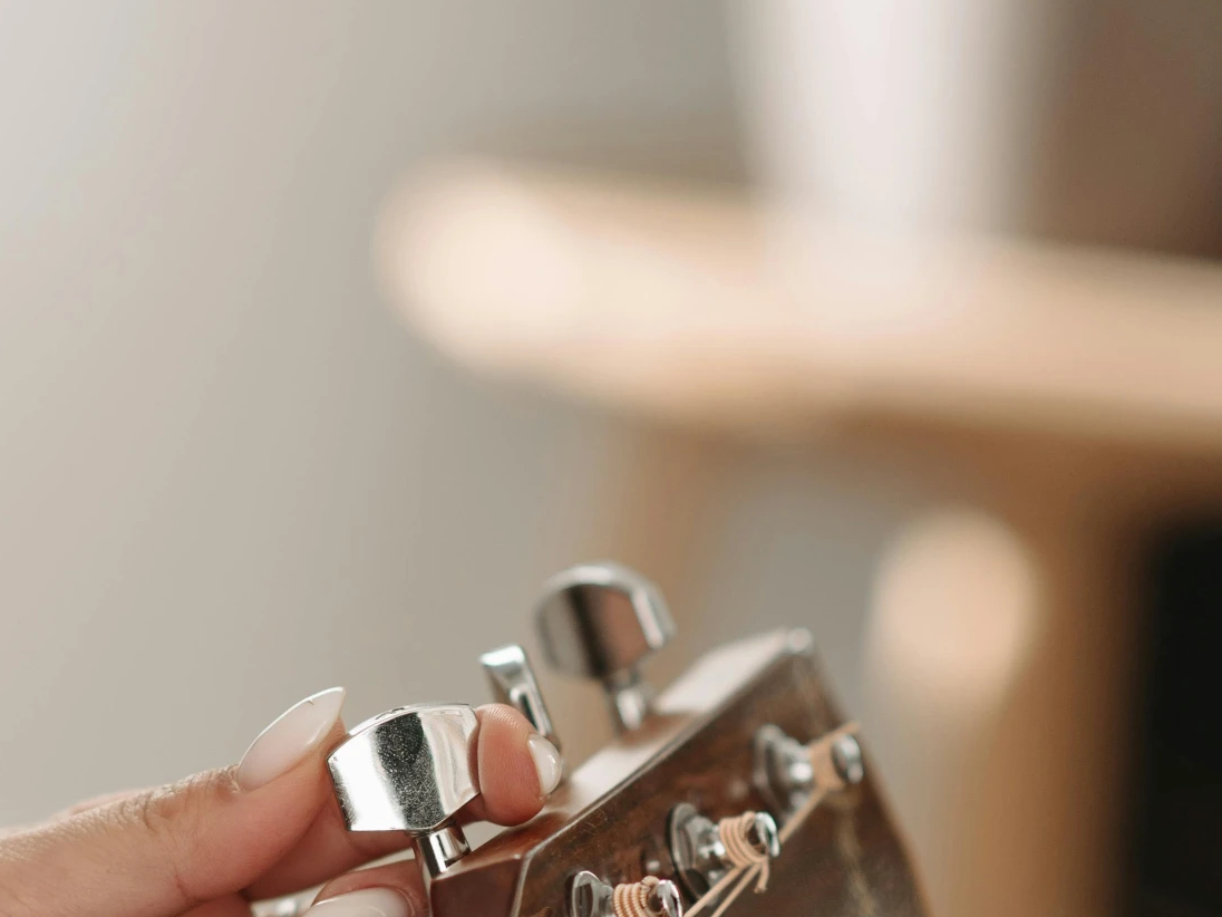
### Verify: width of the tuning peg located at (x=409, y=778) > 1cm?
yes

### Tell me the distance from the viewpoint to the tuning peg located at (x=409, y=778). Give it in cm. Just the number.
30.7

